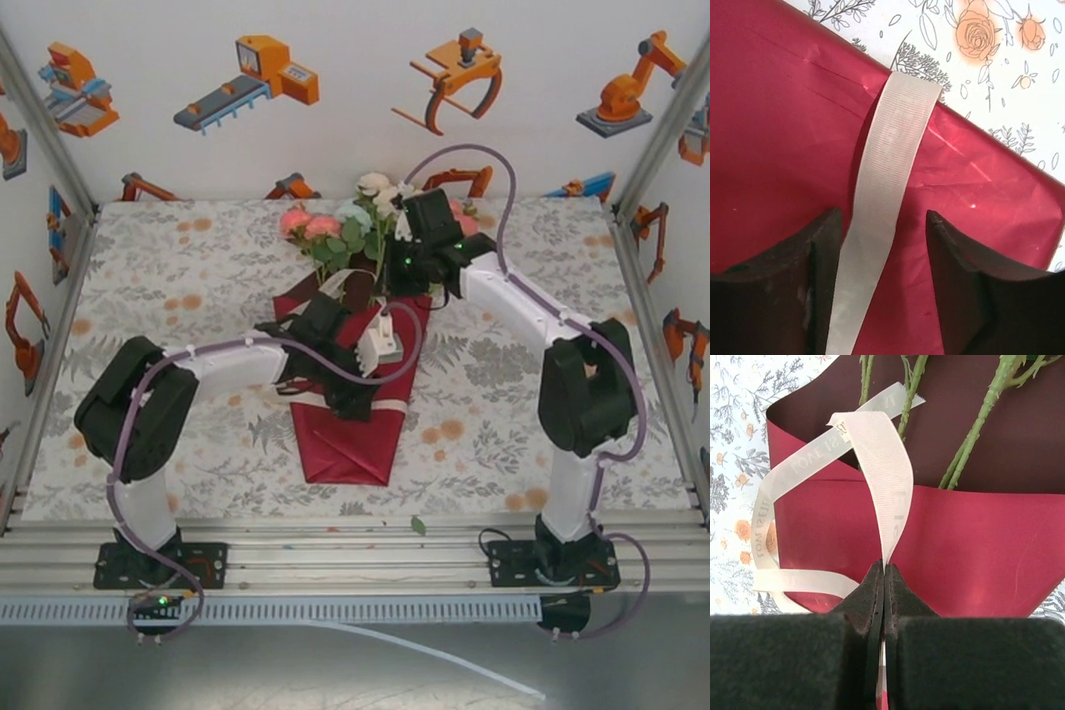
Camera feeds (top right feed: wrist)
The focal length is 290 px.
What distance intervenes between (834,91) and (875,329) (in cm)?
12.7

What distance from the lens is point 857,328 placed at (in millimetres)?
155

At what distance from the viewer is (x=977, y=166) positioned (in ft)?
0.51

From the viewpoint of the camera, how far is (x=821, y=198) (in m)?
0.14

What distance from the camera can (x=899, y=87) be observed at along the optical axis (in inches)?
5.45

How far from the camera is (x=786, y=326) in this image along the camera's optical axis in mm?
68

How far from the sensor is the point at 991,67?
180mm

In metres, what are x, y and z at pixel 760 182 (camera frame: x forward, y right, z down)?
(0.130, -0.058, 0.002)

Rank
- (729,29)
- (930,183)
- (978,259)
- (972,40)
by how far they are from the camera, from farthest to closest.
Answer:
(972,40) > (930,183) > (729,29) > (978,259)

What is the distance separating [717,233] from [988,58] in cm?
17.7

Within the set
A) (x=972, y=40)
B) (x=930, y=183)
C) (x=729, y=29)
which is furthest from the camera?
(x=972, y=40)

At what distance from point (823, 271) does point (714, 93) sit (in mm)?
85

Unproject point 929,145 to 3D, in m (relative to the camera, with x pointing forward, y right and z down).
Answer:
(0.145, 0.020, -0.016)

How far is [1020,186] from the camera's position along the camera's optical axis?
163mm

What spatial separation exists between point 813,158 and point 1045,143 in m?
0.15

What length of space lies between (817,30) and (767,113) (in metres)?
0.04

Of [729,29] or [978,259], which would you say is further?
[729,29]

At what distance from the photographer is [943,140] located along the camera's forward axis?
0.484ft

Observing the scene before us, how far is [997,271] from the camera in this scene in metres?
0.07

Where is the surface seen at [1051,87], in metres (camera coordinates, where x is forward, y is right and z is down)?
(0.193, 0.107, -0.059)

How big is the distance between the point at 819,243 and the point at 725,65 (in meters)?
0.08

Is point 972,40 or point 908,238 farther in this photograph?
point 972,40
